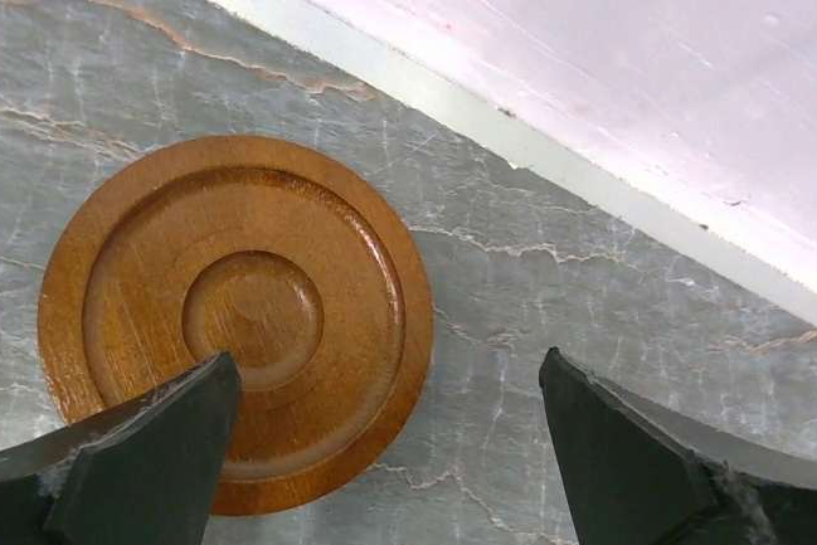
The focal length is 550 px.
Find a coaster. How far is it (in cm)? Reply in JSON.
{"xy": [234, 251], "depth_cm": 16.0}
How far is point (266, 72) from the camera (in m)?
0.18
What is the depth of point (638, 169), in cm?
21.2
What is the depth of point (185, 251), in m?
0.16
